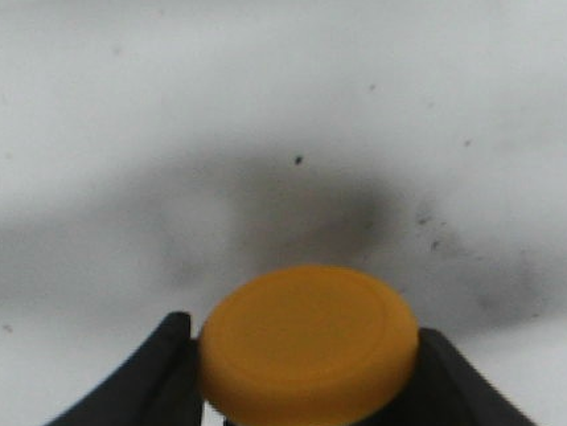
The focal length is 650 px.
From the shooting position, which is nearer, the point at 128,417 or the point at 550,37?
the point at 128,417

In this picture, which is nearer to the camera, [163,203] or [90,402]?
[90,402]

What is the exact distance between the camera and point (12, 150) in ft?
0.39

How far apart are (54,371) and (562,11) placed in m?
0.12

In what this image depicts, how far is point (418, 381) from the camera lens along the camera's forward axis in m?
0.11

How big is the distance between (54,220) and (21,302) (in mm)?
19

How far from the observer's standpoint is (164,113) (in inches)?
4.60

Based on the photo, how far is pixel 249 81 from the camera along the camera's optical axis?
0.380 feet

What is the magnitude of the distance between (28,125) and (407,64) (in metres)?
0.07

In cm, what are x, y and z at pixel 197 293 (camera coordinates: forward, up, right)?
(13.2, -1.6, -1.7)

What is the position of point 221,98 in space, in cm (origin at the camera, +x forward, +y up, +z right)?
(11.7, 2.0, -1.1)

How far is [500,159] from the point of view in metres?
0.13

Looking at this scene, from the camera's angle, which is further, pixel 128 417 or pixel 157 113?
pixel 157 113

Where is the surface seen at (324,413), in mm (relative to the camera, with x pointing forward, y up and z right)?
(99, -31, 6)

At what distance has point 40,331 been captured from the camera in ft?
0.43

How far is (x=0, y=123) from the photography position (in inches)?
4.55

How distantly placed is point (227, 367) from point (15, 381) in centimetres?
5.7

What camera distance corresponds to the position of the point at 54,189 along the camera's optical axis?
12.1 centimetres

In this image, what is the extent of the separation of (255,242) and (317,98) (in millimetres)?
31

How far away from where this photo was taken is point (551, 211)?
13.2cm

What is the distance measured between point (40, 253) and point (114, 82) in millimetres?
36
